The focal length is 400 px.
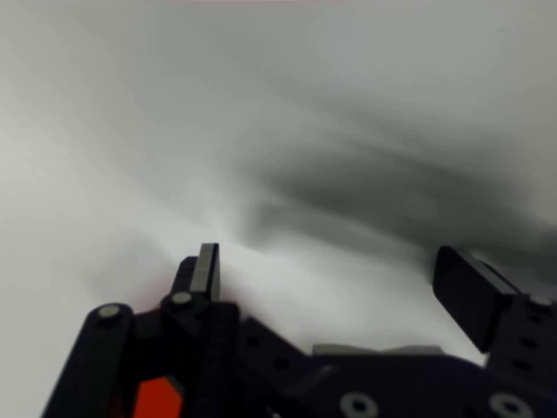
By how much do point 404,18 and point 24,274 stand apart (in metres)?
0.230

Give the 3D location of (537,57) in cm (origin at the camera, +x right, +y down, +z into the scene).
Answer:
(8.8, -5.2, 14.4)

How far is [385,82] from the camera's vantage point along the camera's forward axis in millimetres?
155

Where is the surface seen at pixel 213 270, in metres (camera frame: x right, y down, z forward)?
(-0.022, 0.021, 0.135)

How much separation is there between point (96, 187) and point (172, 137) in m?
0.051

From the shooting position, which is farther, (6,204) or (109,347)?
(6,204)

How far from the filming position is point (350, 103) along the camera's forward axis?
6.28 inches

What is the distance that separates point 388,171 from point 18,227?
19.6 cm

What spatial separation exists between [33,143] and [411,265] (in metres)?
0.192

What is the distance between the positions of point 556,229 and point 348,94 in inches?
3.59

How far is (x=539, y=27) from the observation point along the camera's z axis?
0.142 m

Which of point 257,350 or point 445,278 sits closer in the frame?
point 257,350

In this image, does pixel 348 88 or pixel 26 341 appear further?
pixel 26 341

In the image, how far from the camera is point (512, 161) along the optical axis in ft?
0.500

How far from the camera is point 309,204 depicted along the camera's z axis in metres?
0.172

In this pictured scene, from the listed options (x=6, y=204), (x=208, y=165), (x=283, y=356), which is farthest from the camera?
(x=6, y=204)

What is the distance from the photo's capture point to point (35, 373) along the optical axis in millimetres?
233

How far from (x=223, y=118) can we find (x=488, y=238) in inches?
4.62

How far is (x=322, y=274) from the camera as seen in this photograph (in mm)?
178

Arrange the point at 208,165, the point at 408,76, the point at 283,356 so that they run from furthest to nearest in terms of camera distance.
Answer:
the point at 208,165 > the point at 408,76 > the point at 283,356

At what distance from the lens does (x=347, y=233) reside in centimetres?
17.1

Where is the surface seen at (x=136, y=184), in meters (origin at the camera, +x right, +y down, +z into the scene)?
(-0.069, -0.012, 0.189)

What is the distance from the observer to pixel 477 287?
136 mm
